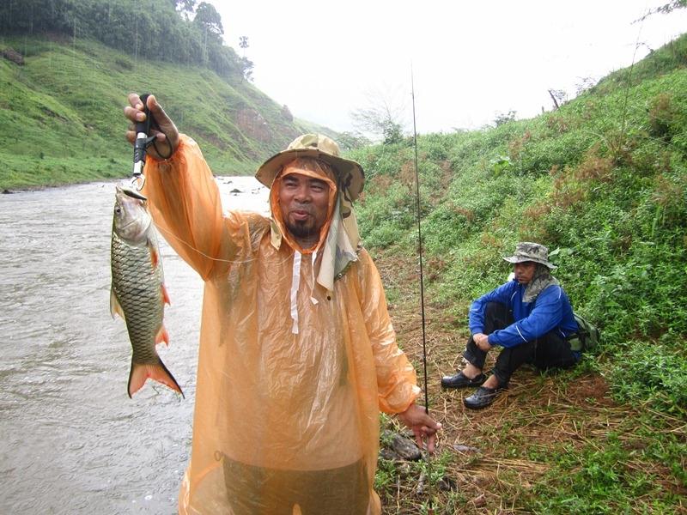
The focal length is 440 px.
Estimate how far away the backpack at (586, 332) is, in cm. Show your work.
Opposite edges: (581, 315), (581, 352)
Actual size: about 31.2 cm
Apparent size = 352 - 315 = 37 px
Depth = focal length * actual size / apparent size = 440 * 31.2 / 37 = 371.0 cm
